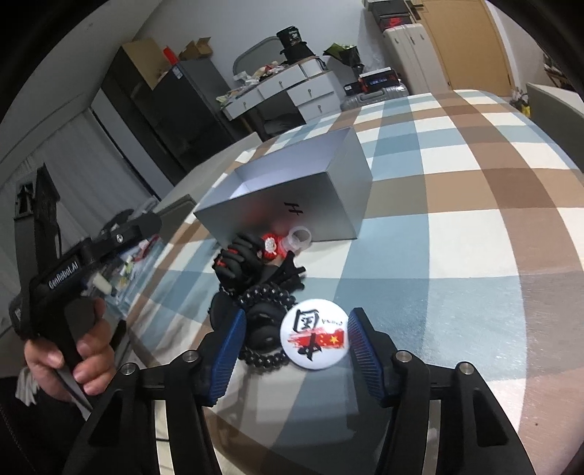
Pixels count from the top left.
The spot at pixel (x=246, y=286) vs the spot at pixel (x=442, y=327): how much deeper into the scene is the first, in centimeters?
The gap is 6.3 cm.
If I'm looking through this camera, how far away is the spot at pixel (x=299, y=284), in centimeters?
Depth: 17.2 cm.
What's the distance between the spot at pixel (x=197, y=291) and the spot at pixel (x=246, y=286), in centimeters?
I'd say 11.9 cm.
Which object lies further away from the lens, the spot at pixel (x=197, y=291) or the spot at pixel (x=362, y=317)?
The spot at pixel (x=197, y=291) is the farther one.
